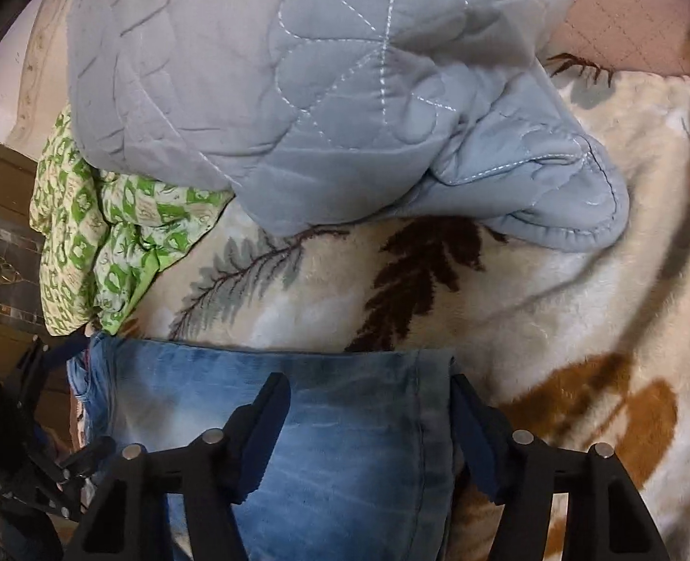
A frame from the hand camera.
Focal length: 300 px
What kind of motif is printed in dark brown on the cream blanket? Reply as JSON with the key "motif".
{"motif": "leaves"}
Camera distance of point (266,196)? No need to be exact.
Point (266,196) sits about 12 cm away.
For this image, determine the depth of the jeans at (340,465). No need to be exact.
I'd say 13 cm.
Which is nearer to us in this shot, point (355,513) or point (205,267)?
Point (355,513) is nearer.
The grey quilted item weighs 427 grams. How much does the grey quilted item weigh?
The grey quilted item weighs 427 grams.
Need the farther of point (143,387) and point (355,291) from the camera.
Looks like point (143,387).
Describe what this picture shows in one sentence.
A gripper's dark jaws are over a folded piece of blue denim lying on a cream blanket with a brown and grey leaf design, with a grey quilted item and a green and white patterned cloth nearby.
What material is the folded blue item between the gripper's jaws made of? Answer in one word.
Denim
